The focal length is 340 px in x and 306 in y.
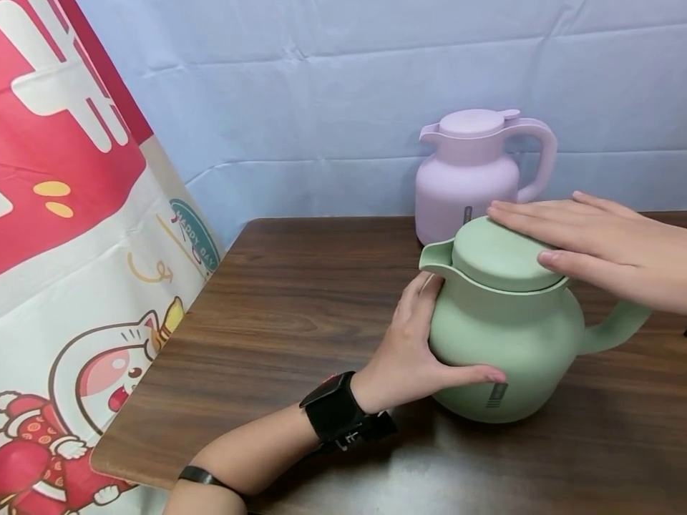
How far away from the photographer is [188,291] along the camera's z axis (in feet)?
2.19

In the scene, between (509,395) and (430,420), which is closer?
(509,395)

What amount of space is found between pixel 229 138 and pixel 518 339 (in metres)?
0.65

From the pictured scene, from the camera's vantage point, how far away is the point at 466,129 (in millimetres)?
490

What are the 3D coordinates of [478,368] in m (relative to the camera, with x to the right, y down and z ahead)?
(0.116, 0.107, 0.297)

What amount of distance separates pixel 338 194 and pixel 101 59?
0.46 m

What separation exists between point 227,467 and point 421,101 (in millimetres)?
607

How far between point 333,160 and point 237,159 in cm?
21.0

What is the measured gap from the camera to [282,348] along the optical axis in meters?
0.55

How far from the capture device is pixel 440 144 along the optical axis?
1.684 ft

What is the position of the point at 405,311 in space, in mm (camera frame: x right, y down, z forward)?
(63, 62, 351)

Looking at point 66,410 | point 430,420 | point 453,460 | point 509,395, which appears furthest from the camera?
point 66,410

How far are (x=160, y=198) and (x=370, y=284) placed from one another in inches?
16.25

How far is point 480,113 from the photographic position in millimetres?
492

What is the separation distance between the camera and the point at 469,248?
281 mm

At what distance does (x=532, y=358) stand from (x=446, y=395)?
0.372 feet

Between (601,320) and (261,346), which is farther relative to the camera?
(261,346)

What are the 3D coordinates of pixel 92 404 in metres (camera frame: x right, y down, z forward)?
(-0.377, 0.244, 0.505)

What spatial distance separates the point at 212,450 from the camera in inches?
14.18

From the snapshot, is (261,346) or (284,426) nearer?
(284,426)

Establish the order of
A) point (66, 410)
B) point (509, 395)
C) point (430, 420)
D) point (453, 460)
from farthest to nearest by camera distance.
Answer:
point (66, 410), point (430, 420), point (453, 460), point (509, 395)

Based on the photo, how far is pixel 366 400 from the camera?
323 millimetres

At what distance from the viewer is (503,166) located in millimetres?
509
